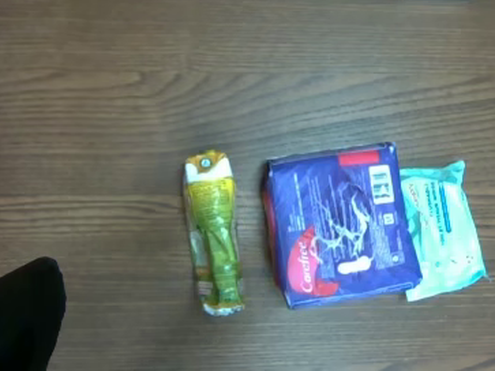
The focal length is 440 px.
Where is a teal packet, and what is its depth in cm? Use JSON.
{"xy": [442, 229], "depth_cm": 41.5}
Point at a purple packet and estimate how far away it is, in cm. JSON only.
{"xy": [342, 246], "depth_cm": 37.6}
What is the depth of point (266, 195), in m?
0.398
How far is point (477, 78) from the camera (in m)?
0.483
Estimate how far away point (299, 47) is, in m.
0.470
